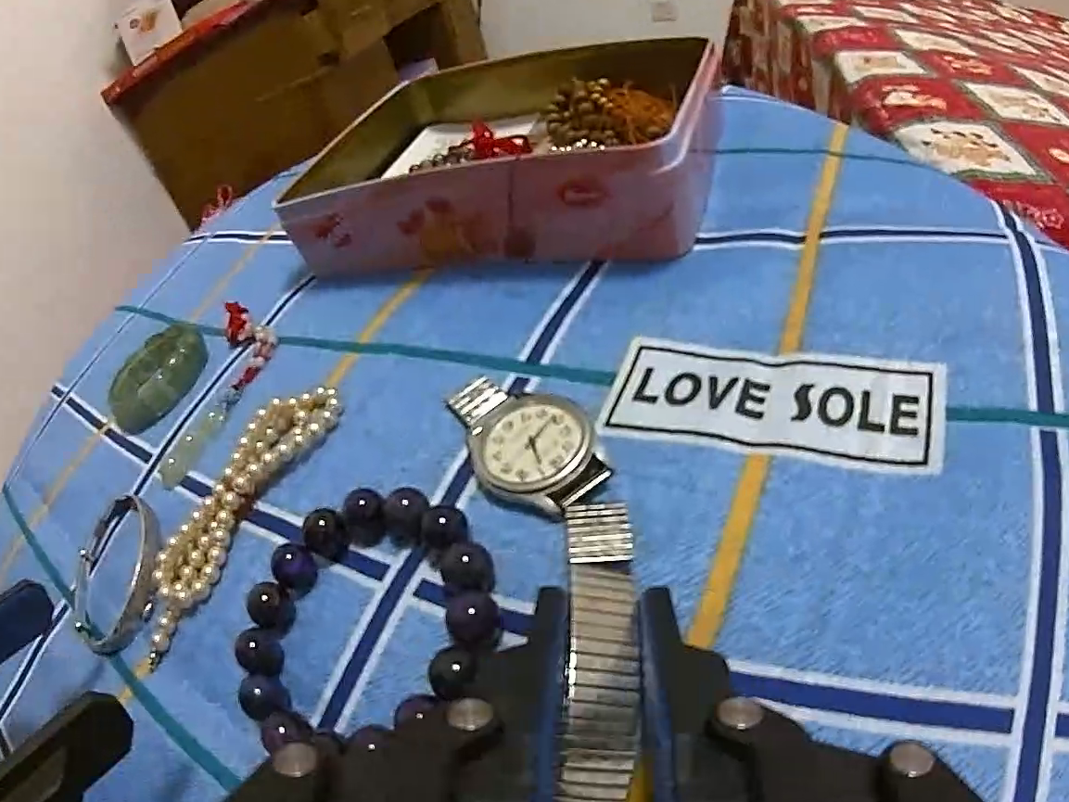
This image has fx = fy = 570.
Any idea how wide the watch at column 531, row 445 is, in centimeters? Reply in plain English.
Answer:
The real width of the watch at column 531, row 445 is roughly 3.6 centimeters.
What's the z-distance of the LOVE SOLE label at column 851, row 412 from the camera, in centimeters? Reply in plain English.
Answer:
The depth of the LOVE SOLE label at column 851, row 412 is 14.3 centimeters.
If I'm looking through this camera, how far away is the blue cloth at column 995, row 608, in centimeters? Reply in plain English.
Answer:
From the viewpoint of this photo, the blue cloth at column 995, row 608 is 9.9 centimeters away.
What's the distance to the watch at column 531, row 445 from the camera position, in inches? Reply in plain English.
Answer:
In this image, the depth of the watch at column 531, row 445 is roughly 6.3 inches.
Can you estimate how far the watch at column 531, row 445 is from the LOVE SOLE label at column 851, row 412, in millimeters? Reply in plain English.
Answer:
The watch at column 531, row 445 lies at a distance from the LOVE SOLE label at column 851, row 412 of about 89 millimeters.
